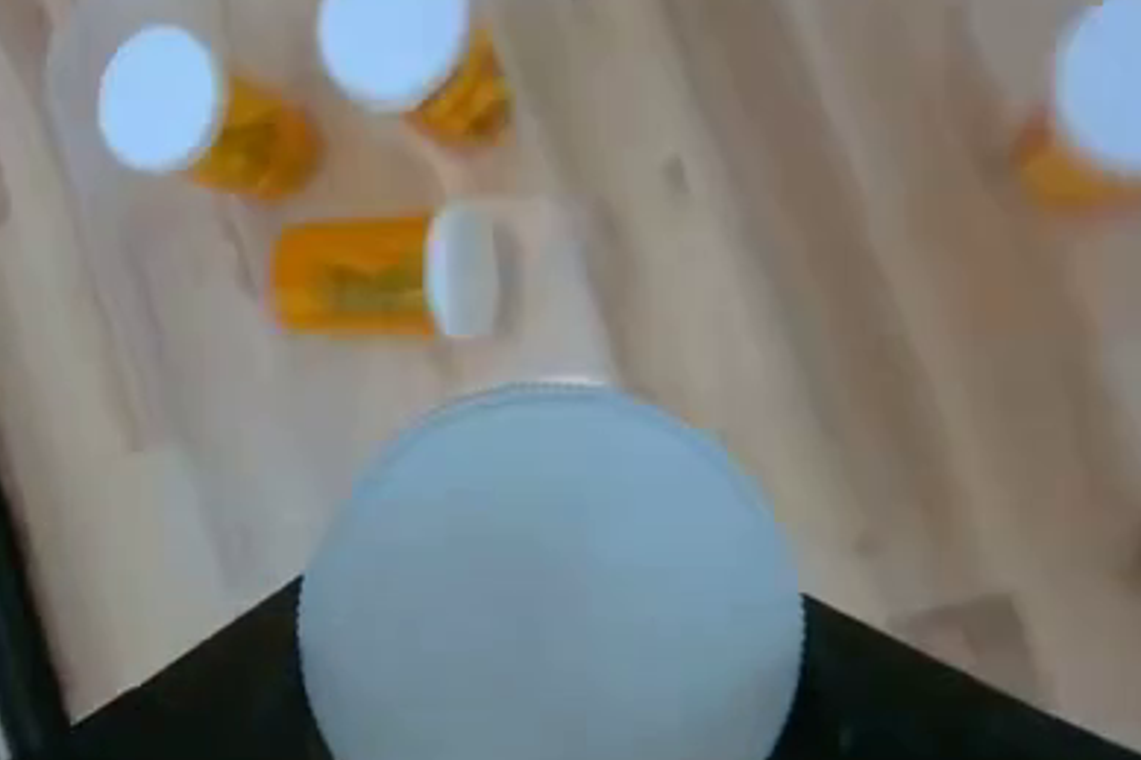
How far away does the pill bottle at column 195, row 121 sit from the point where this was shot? around 29.1 centimeters
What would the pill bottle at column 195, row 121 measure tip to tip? around 7.6 centimeters
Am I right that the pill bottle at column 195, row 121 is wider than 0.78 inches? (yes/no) yes
